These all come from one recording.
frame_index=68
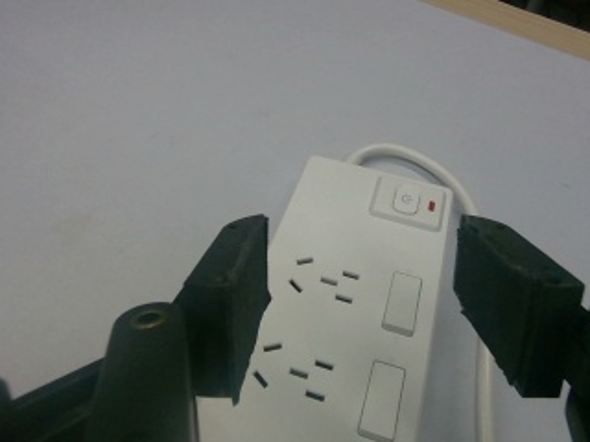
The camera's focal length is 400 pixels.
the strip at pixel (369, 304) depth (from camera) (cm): 18
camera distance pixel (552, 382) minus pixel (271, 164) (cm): -19
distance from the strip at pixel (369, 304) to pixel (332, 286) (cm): 2
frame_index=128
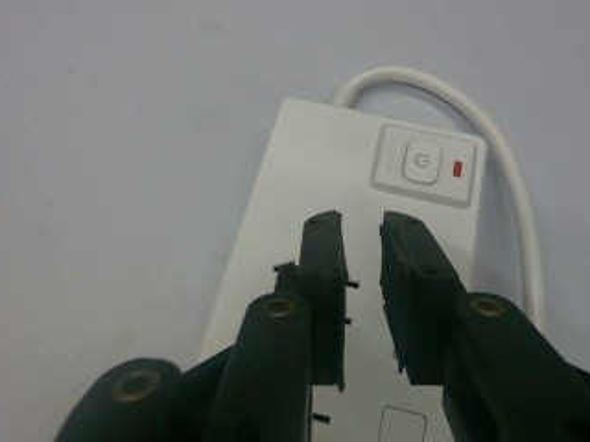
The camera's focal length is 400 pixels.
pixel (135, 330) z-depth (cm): 16
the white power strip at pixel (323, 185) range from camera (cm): 15
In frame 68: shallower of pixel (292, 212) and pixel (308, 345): pixel (308, 345)
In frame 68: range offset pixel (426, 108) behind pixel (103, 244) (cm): 6
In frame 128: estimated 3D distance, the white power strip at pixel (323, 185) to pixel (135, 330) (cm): 9
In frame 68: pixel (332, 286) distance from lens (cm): 19
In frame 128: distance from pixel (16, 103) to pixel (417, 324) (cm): 22
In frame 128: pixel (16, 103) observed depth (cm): 20
